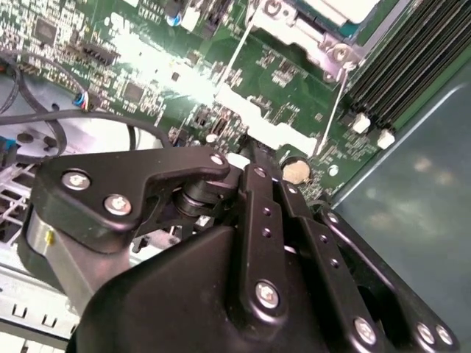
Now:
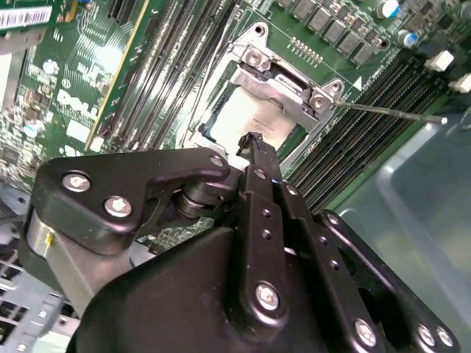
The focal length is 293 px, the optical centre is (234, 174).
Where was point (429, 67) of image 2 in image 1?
out of view
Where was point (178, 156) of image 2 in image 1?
on the gripper
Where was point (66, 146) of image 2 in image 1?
[113, 14]
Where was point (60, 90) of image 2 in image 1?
out of view
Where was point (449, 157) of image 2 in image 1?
out of view
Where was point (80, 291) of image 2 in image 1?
on the gripper
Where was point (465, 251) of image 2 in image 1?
out of view
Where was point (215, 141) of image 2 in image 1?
out of view
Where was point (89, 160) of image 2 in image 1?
on the gripper
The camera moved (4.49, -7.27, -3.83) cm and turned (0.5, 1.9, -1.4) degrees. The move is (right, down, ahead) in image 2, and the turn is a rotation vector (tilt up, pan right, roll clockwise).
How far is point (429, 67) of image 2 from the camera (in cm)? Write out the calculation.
Same point in image 1: out of view, so can't triangulate
Estimated depth ≈ 15.4 cm
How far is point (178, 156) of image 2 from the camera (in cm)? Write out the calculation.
Same point in image 1: it moves with the camera, so can't triangulate
Estimated depth ≈ 10.7 cm
